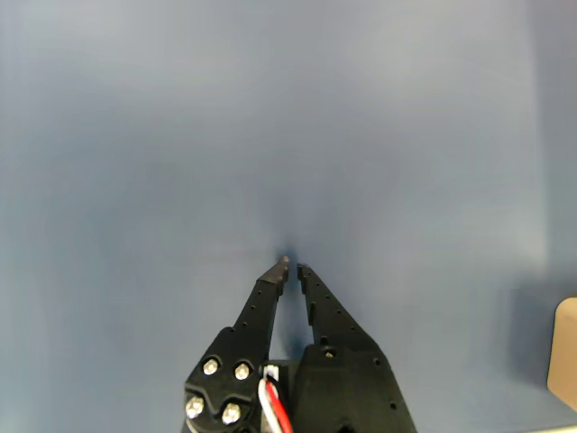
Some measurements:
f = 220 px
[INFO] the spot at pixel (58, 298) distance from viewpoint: 0.156 meters
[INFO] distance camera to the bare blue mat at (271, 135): 0.151 meters
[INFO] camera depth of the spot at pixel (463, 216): 0.144 meters
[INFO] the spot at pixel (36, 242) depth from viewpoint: 0.158 meters
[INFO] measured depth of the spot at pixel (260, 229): 0.150 meters
